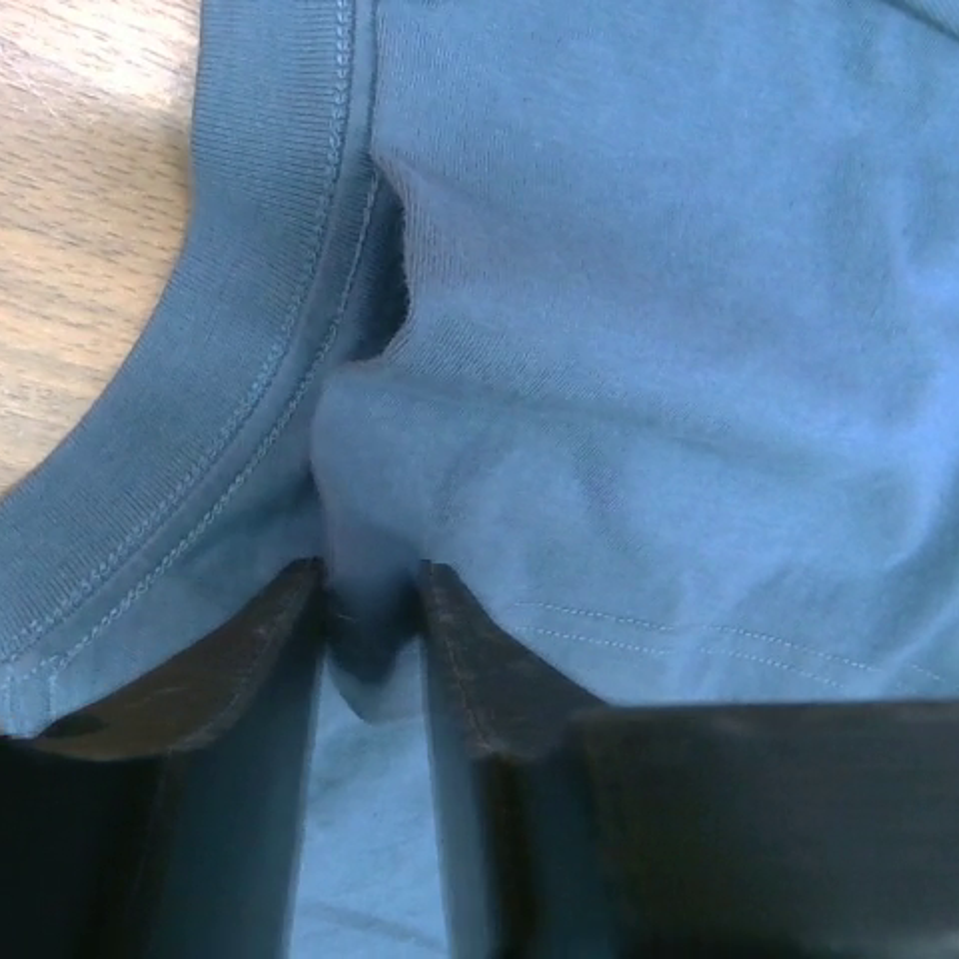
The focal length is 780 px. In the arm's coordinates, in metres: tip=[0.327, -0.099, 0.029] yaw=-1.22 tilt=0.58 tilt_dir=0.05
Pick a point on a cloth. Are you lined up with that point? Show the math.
Cloth: pixel (624, 310)
Going straight down, the gripper lands at: (361, 550)
Offset right in the image ≈ 0.049 m
Offset up in the image ≈ 0.048 m
Image right, in the arm's axes = (cos(yaw), sin(yaw)) = (cos(-1.22), sin(-1.22)) = (0.344, -0.939)
Image up, in the arm's axes = (-sin(yaw), cos(yaw)) = (0.939, 0.344)
Move = offset right × image right + offset up × image up = 0.049 × (0.344, -0.939) + 0.048 × (0.939, 0.344) = (0.062, -0.029) m
New position = tip + move = (0.327, -0.099) + (0.062, -0.029) = (0.389, -0.128) m
Length of the move = √(0.062² + (-0.029)²) = 0.068 m
Lined up (within 0.02 m)? 0.068 ≥ 0.02, so no
